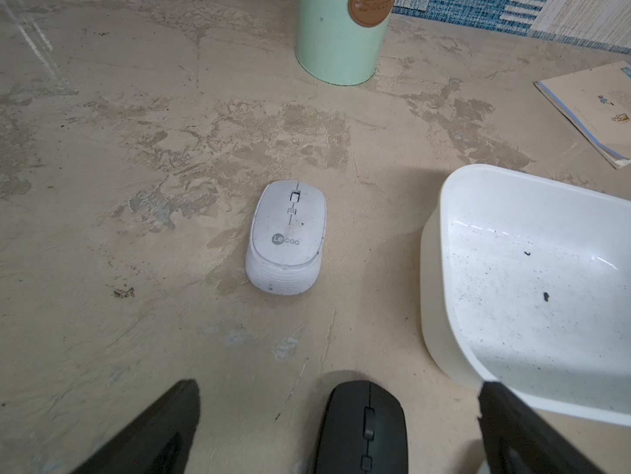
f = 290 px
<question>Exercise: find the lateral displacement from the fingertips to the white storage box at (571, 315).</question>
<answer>The left-right offset of the white storage box at (571, 315) with respect to the end effector is 21 cm right.</answer>
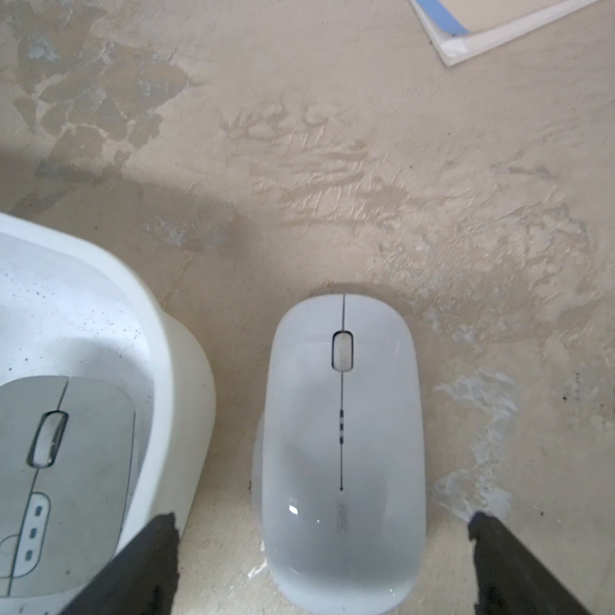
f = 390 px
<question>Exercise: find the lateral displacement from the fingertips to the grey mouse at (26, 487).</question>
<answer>The left-right offset of the grey mouse at (26, 487) with respect to the end effector is 10 cm left.</answer>
